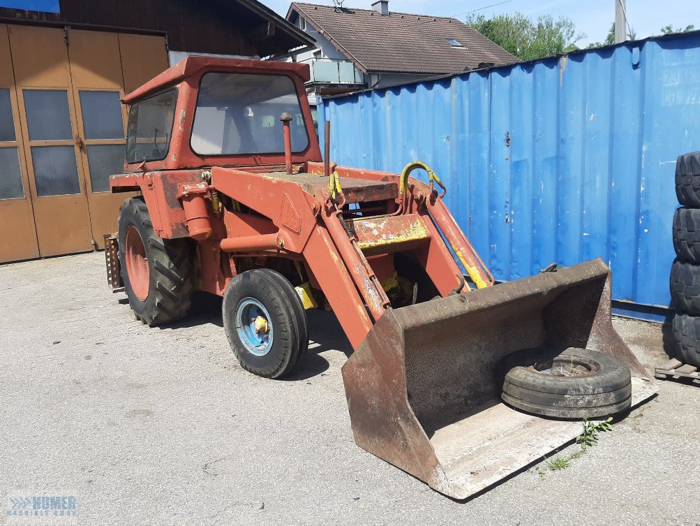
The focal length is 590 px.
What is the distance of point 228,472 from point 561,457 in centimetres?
174

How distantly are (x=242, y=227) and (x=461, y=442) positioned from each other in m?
2.48

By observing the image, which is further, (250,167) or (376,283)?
(250,167)

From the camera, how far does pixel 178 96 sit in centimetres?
487

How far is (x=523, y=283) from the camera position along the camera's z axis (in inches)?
135

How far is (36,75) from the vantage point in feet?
29.8

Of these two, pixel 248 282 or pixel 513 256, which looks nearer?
pixel 248 282

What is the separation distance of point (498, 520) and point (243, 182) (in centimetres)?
287

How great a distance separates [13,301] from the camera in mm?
7064

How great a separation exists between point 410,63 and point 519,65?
55.8 feet

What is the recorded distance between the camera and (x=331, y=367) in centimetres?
449

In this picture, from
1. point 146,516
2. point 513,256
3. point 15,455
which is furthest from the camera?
point 513,256

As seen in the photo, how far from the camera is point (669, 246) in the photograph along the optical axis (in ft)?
16.2

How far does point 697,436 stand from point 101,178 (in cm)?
924

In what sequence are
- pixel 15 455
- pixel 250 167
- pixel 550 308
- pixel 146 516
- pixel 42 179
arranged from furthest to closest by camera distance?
pixel 42 179, pixel 250 167, pixel 550 308, pixel 15 455, pixel 146 516

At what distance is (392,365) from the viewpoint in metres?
2.90

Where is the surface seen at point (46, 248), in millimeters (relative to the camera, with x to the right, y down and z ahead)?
(-4851, -234, 9423)

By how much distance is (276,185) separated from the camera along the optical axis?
4.04m

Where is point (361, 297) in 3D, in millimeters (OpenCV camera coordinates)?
(68, 213, 3572)

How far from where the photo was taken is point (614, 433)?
325 cm

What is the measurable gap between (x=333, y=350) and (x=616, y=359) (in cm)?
217

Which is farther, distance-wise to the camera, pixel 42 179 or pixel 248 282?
pixel 42 179

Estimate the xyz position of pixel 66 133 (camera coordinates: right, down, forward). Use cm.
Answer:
(-452, -207, 942)
